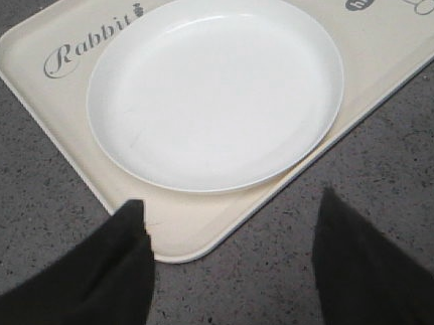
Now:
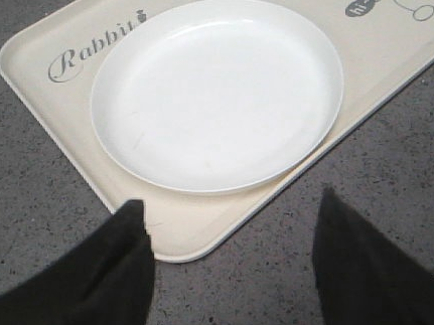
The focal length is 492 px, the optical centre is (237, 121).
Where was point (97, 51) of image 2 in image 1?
[93, 46]
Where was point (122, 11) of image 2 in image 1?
[118, 5]
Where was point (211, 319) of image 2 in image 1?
[211, 320]
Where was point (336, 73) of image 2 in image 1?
[337, 69]
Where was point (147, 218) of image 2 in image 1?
[147, 218]
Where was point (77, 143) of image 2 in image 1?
[73, 141]
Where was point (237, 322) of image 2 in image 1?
[236, 323]
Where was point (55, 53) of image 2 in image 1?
[51, 48]
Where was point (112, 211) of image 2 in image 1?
[110, 211]
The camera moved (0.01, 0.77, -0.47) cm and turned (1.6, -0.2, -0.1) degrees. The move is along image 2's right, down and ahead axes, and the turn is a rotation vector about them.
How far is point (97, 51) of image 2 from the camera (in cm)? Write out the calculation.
In image 1: (93, 46)
Lens distortion: small
Corrected for the turn = (93, 46) rotated by (-1.6, 0.2, 0.1) degrees = (96, 60)
Disparity in y = 60 - 51 = 9 px, too small to triangulate
Estimated depth ~ 41.6 cm
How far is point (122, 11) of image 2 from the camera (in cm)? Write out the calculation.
In image 1: (118, 5)
Lens distortion: small
Corrected for the turn = (118, 5) rotated by (-1.6, 0.2, 0.1) degrees = (121, 19)
Disparity in y = 19 - 11 = 8 px, too small to triangulate
Estimated depth ~ 44.5 cm
